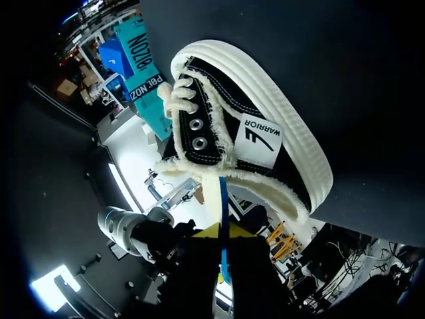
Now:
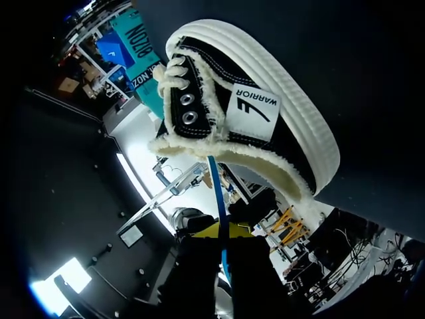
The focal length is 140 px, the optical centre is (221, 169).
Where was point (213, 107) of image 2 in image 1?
[222, 135]
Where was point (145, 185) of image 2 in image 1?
[136, 198]
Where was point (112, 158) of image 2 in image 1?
[103, 168]
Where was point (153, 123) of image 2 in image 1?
[145, 136]
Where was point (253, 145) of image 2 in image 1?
[258, 173]
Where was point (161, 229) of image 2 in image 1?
hidden
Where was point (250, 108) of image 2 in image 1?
[257, 138]
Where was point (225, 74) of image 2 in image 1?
[233, 102]
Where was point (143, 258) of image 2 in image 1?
[132, 271]
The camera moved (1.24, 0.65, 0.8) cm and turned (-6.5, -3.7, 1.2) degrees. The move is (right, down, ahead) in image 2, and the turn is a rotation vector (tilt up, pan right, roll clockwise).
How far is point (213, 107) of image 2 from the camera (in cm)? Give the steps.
Same point in image 1: (222, 135)
Lens distortion: small
With the camera's turn undone = (222, 135) rotated by (6.5, 3.7, -1.2) degrees = (230, 117)
Shift in x = 230 - 213 = 17 px
Pixels from centre = 230 - 221 = 9 px
Depth = (focal length * move right - pixels from centre * move ahead) / shift = (140 * 1.24 - 9 * 0.8) / 17 = (173.6 - 7.2) / 17 = 166.4 / 17 = 9.8 cm
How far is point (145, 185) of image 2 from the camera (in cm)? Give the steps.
Same point in image 1: (136, 198)
Lens distortion: too large to triangulate
Depth by eye: about 312.3 cm
